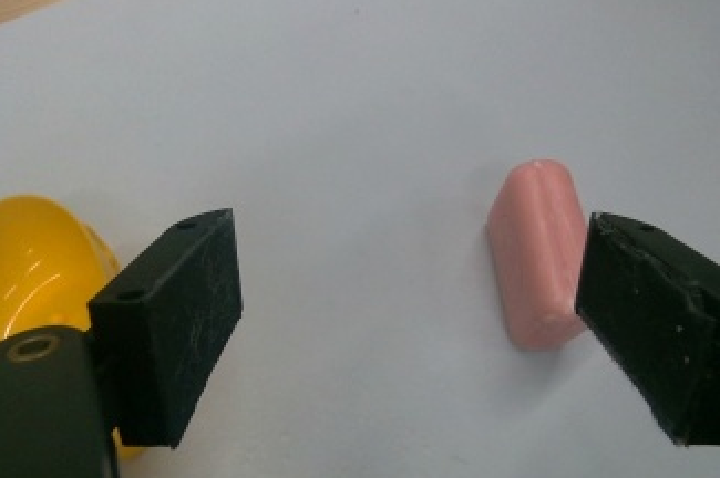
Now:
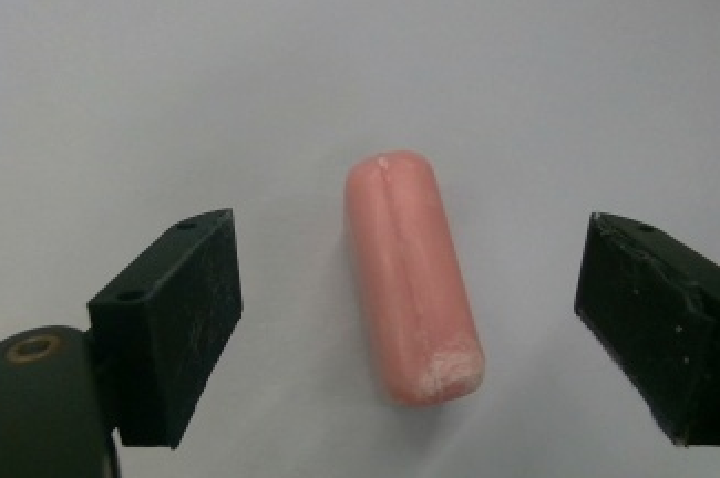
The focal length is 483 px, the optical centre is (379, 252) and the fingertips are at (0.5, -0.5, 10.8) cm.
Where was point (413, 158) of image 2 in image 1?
[557, 164]
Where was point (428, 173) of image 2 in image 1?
[567, 175]
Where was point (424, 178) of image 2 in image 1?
[565, 178]
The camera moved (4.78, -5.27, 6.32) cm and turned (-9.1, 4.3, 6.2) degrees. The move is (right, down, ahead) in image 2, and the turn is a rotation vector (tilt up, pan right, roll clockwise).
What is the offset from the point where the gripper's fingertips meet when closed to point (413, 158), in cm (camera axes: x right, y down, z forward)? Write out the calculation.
Same point in image 1: (557, 164)
Lens distortion: small
Without the rotation = (557, 164) rotated by (9.1, -4.3, -6.2) degrees = (509, 67)
Shift in x = 509 − 413 = 96 px
Pixels from centre = 509 − 379 = 130 px
Depth = (focal length × move right − pixels from centre × move ahead) / shift = (483 × 4.78 − 130 × 6.32) / 96 = (2308.74 − 821.6) / 96 = 1487.14 / 96 = 15.5 cm
Right of the camera = (x − centre x) × depth / focal length = (413 − 379) × 15.5 / 483 = 1.1 cm
Down from the camera = (y − centre y) × depth / focal length = (158 − 252) × 15.5 / 483 = -3.0 cm
From the fingertips = (right, down, depth) − fingertips = (1.1, -3.0, 15.5) − (0.5, -0.5, 10.8) = (0.6, -2.5, 4.7) cm
Between the fingers? no
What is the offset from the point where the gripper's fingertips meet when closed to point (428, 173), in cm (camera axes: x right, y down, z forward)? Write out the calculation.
Same point in image 1: (567, 175)
Lens distortion: small
Without the rotation = (567, 175) rotated by (9.1, -4.3, -6.2) degrees = (520, 78)
Shift in y = 78 − 173 = -95 px
Pixels from centre = 78 − 252 = -174 px
Depth = (focal length × move down − pixels from centre × move ahead) / shift = (483 × (-5.27) − (-174) × 6.32) / (-95) = (-2545.41 − (-1099.68)) / (-95) = -1445.73 / (-95) = 15.2 cm
Right of the camera = (x − centre x) × depth / focal length = (428 − 379) × 15.2 / 483 = 1.5 cm
Down from the camera = (y − centre y) × depth / focal length = (173 − 252) × 15.2 / 483 = -2.5 cm
From the fingertips = (right, down, depth) − fingertips = (1.5, -2.5, 15.2) − (0.5, -0.5, 10.8) = (1.0, -2.0, 4.4) cm
Between the fingers? no
